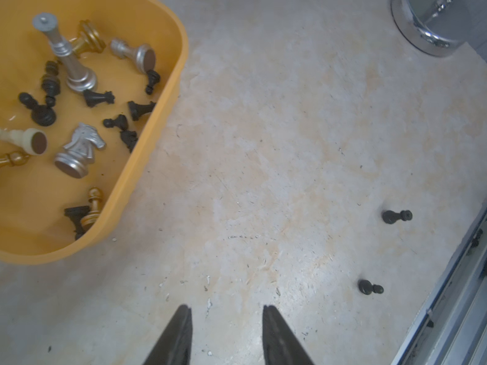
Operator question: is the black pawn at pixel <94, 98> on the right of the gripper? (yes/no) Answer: No
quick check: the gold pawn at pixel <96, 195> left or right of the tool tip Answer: left
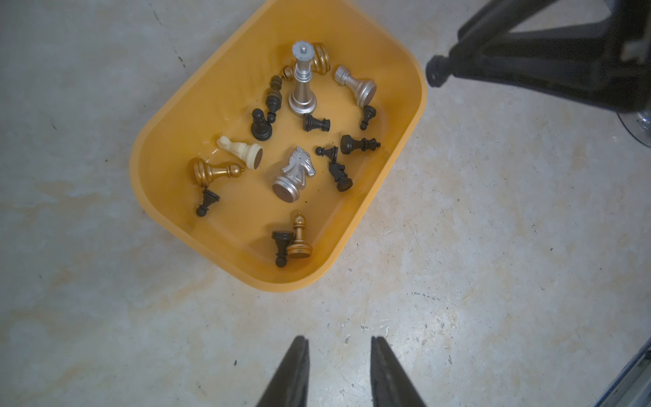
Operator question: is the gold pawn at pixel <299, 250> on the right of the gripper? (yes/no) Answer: No
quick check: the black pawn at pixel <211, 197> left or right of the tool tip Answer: left
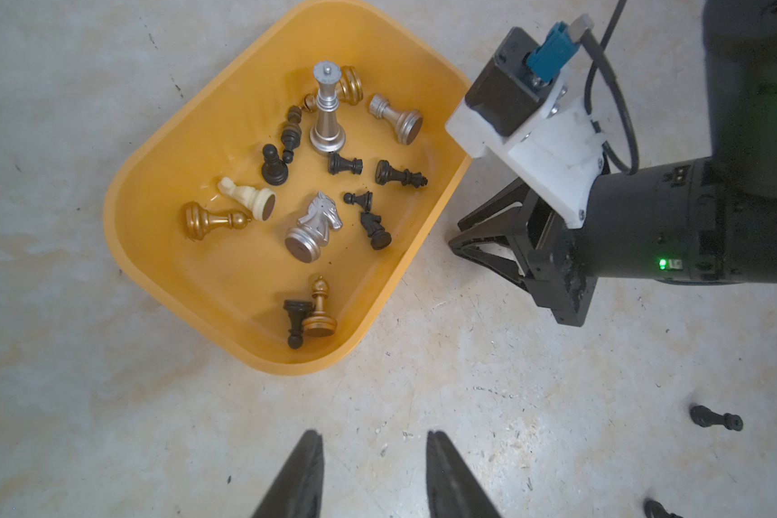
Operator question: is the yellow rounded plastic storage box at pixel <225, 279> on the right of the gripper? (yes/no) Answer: No
